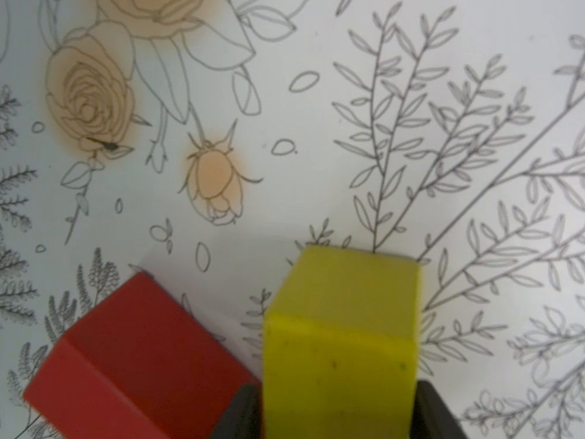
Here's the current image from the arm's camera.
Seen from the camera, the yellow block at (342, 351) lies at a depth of 7.6 cm.
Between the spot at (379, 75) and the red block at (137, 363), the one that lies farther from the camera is the red block at (137, 363).
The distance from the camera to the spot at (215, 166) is 10.2 cm.
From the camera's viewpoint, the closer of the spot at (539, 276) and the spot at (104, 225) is the spot at (539, 276).
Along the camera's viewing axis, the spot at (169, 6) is 9.0 cm out.
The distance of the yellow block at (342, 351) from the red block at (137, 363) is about 5.7 cm.
